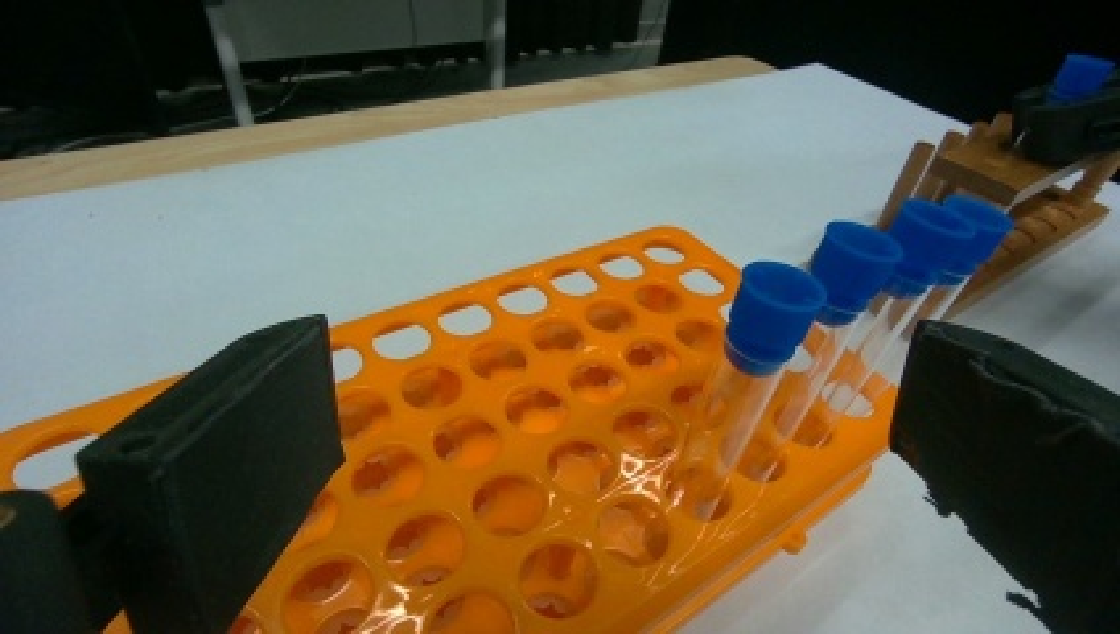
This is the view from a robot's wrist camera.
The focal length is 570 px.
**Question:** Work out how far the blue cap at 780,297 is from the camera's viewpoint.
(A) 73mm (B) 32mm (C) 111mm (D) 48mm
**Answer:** C

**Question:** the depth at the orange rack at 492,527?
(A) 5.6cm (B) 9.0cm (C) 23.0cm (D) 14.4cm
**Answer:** D

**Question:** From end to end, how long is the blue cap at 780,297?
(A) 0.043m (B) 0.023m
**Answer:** B

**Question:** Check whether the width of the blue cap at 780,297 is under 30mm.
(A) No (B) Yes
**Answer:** B

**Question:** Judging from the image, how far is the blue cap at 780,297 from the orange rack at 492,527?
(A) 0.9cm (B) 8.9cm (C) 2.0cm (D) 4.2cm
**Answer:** B

